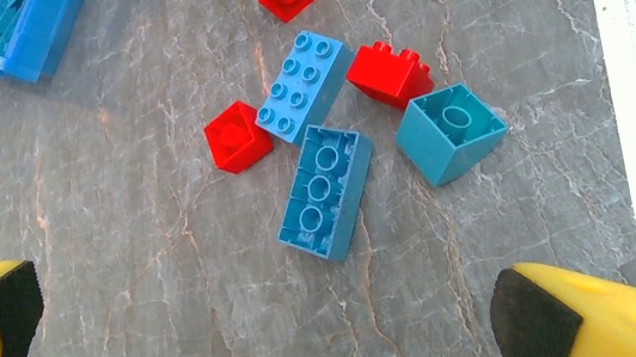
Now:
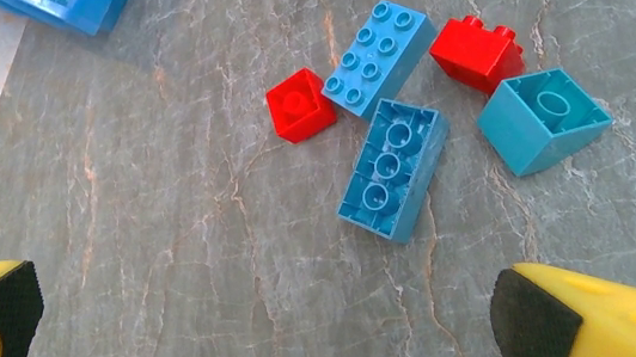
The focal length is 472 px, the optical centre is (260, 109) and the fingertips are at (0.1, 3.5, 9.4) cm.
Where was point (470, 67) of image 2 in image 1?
[382, 90]
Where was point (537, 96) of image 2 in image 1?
[442, 111]
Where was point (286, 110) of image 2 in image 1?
[224, 143]
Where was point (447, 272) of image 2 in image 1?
[384, 283]
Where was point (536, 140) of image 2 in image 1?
[443, 152]
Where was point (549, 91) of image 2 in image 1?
[453, 105]
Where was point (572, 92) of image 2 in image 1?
[472, 104]
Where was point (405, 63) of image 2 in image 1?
[330, 88]
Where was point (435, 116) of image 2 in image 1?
[357, 137]
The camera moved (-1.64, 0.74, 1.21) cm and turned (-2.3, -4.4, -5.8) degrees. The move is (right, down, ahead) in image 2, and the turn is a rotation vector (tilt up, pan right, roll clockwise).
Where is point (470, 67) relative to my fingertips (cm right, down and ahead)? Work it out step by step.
Match in image 1: (382, 90)
Lens distortion: small
Without the rotation = (382, 90) rotated by (2.3, 4.4, 5.8) degrees = (424, 85)
Disparity in x = 424 - 470 = -46 px
Pixels from centre = 424 - 260 = 164 px
Depth = (focal length × move right - pixels from centre × move ahead) / disparity = (472 × (-1.64) - 164 × 1.21) / (-46) = (-774.08 - 198.44) / (-46) = -972.52 / (-46) = 21.1 cm
Right of the camera = (x - centre x) × depth / focal length = (470 - 260) × 21.1 / 472 = 9.4 cm
Down from the camera = (y - centre y) × depth / focal length = (67 - 109) × 21.1 / 472 = -1.9 cm
From the fingertips = (right, down, depth) - fingertips = (9.4, -1.9, 21.1) - (0.1, 3.5, 9.4) = (9.3, -5.4, 11.7) cm
Would the fingertips close on that exact spot? no
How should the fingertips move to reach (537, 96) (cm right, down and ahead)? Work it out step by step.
Match in image 1: (442, 111)
Lens distortion: small
Without the rotation = (442, 111) rotated by (2.3, 4.4, 5.8) degrees = (485, 113)
Disparity in x = 485 - 537 = -52 px
Pixels from centre = 485 - 260 = 225 px
Depth = (focal length × move right - pixels from centre × move ahead) / disparity = (472 × (-1.64) - 225 × 1.21) / (-52) = (-774.08 - 272.25) / (-52) = -1046.33 / (-52) = 20.1 cm
Right of the camera ≈ 11.9 cm
Down from the camera ≈ -0.6 cm
From the fingertips = (right, down, depth) - fingertips = (11.9, -0.6, 20.1) - (0.1, 3.5, 9.4) = (11.8, -4.1, 10.7) cm
Would the fingertips close on that exact spot? no
